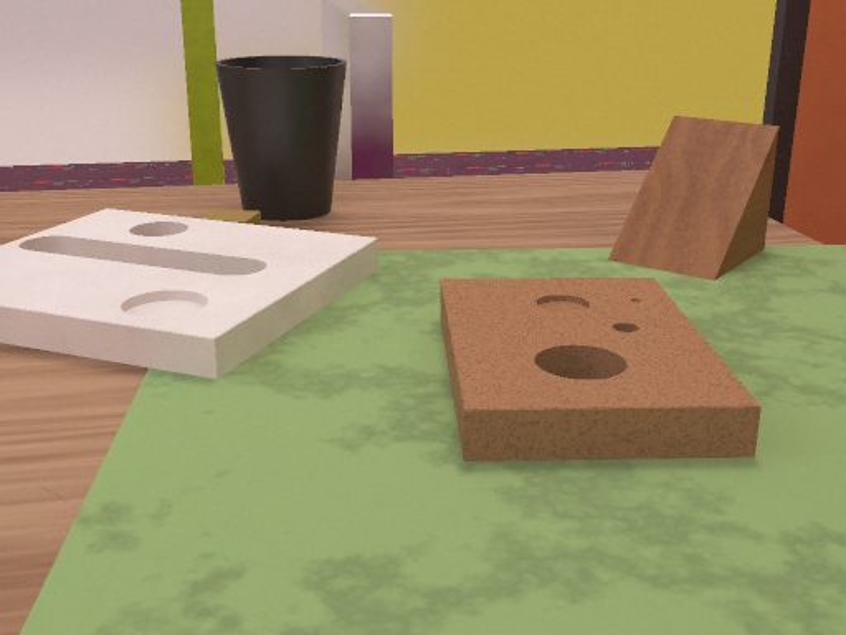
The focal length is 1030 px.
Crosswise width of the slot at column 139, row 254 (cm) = 3.0
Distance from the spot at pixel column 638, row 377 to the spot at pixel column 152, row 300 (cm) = 22.5
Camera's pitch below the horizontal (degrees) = 20
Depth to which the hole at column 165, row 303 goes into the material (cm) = 0.5
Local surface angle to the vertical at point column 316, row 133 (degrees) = 8
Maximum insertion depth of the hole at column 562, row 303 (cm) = 0.3
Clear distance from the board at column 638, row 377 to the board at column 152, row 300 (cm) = 5.9
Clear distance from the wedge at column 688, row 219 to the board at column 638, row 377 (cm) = 7.3
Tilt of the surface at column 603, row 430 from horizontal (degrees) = 90
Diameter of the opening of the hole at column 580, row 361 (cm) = 3.4
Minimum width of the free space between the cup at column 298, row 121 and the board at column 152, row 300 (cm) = 7.2
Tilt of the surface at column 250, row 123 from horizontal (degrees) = 82
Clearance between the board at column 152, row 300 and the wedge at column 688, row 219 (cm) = 13.0
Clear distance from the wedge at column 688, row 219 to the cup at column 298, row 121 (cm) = 19.7
